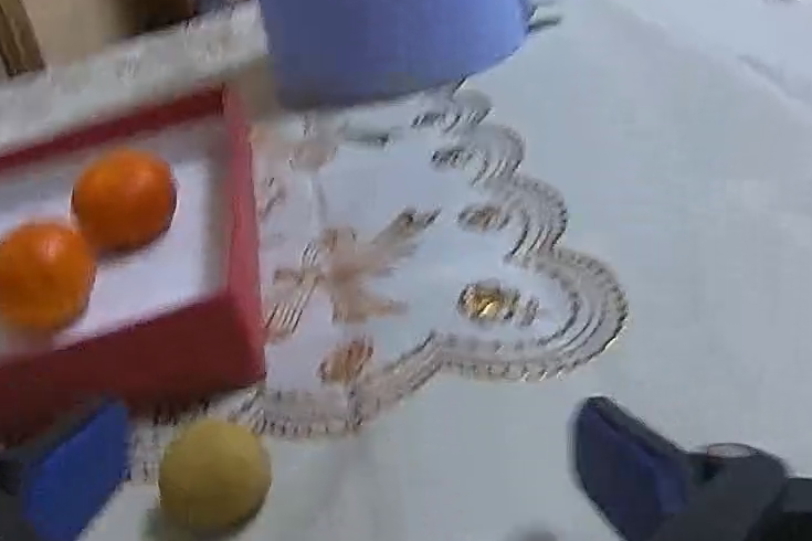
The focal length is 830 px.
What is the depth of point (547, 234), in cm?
27.6
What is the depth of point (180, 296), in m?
0.298
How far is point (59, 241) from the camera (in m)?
0.290
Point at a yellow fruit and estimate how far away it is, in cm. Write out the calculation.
Location: (214, 477)
Edges: (157, 479), (271, 479)
Size in the image = 271 − 157 = 114 px
True size ≈ 2.8 cm
Distance = focal length × true size / size in the image = 830 × 2.8 / 114 = 20.4 cm
